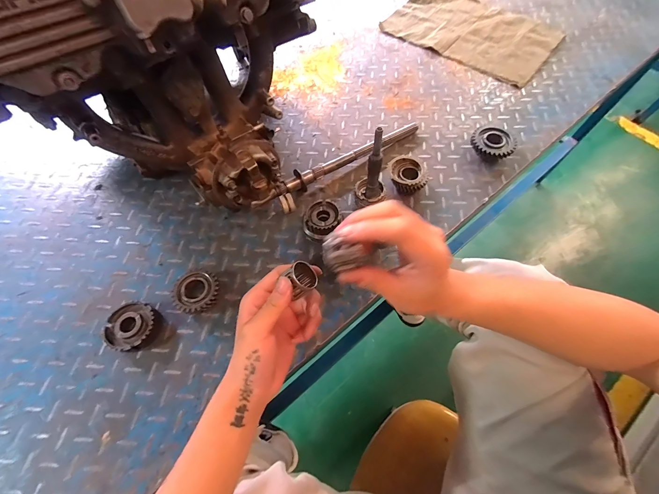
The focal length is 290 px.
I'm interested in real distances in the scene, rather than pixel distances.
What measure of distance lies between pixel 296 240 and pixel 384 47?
578 mm

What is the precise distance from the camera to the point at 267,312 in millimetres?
258

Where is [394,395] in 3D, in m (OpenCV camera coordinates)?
(0.224, 0.513, 0.997)

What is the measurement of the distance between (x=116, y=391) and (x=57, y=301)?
0.189 m

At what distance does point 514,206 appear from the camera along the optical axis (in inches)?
50.90

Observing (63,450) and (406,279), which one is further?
(63,450)

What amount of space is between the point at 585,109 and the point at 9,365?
110.3 cm

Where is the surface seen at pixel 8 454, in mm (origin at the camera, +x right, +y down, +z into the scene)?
(-400, 258, 359)

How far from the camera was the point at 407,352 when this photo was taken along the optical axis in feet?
3.350

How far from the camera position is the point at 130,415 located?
14.74 inches

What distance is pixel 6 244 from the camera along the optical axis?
0.510 metres

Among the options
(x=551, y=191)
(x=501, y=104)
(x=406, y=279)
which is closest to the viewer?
(x=406, y=279)

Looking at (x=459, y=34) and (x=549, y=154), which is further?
(x=549, y=154)

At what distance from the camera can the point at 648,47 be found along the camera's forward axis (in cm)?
64.8

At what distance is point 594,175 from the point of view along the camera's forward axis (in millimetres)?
1324

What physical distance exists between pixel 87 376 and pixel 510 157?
77.8 centimetres

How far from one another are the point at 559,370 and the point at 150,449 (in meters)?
0.497

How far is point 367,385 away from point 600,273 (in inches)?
40.40

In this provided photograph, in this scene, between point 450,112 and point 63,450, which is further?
point 450,112

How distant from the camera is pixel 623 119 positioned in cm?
139.3

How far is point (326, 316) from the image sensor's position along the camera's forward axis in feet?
1.407

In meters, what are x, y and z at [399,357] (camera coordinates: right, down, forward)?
(0.250, 0.391, 1.025)

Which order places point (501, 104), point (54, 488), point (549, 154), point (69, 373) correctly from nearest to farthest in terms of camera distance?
point (54, 488) → point (69, 373) → point (501, 104) → point (549, 154)
